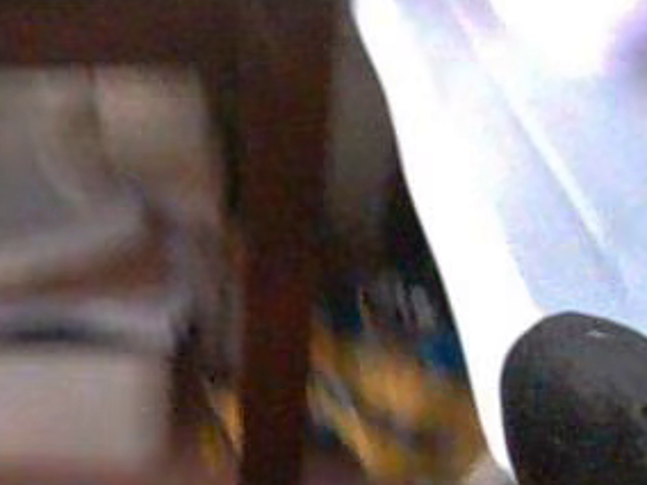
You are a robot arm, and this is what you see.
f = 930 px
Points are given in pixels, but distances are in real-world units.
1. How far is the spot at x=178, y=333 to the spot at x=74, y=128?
~37.9 cm
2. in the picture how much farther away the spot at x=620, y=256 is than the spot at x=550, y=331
~18.2 cm
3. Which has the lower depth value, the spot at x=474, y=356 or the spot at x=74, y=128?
the spot at x=474, y=356
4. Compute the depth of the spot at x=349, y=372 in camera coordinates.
~95.0 cm
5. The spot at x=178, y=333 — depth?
~94.3 cm
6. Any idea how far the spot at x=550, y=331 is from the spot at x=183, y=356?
~89.7 cm
